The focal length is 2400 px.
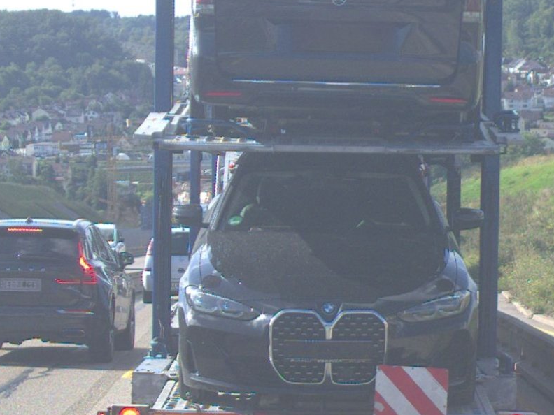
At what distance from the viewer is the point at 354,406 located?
15.5 meters

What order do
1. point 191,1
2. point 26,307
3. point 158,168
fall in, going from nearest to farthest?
1. point 158,168
2. point 191,1
3. point 26,307

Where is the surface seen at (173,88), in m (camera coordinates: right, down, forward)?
(-0.75, -0.86, 17.36)

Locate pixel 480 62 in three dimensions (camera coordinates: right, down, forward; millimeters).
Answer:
(1226, -869, 14475)

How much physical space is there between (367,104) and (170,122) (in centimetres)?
169

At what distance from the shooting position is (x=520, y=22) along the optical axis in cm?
1733

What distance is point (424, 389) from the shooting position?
543 inches

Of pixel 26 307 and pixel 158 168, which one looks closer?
pixel 158 168

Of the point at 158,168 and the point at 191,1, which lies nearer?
the point at 158,168

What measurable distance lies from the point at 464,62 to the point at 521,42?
9.77 ft

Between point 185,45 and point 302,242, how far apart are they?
3.07 metres

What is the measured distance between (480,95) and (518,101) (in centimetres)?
293

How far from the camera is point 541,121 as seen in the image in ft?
49.9

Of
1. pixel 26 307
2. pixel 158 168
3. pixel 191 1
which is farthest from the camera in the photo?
pixel 26 307

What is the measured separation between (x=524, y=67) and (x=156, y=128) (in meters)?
3.63

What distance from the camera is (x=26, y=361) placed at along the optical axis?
2653 cm

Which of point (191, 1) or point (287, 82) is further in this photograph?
point (191, 1)

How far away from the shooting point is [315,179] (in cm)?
1582

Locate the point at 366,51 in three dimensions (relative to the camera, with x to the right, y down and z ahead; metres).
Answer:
(0.54, -0.94, 14.45)

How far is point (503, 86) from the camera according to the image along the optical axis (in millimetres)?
17807

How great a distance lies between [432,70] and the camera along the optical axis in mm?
14395

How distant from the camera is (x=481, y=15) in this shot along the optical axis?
1438 cm

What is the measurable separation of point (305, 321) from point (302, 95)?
1480 mm
